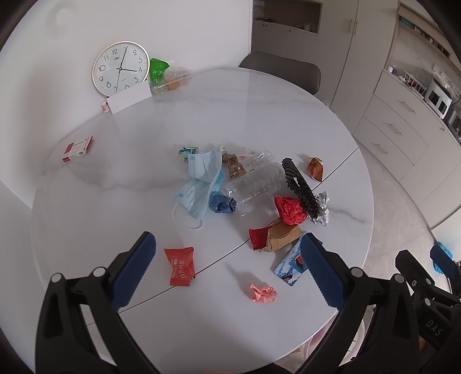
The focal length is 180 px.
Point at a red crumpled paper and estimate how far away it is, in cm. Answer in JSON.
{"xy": [291, 210], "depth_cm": 29.2}
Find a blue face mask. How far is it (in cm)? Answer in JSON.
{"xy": [202, 181], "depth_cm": 38.3}
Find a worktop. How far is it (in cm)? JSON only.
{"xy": [121, 178], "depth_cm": 41.2}
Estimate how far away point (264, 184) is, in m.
0.340
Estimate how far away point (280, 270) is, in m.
0.296
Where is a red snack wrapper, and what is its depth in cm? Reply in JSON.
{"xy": [180, 266], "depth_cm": 28.4}
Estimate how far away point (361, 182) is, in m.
0.402
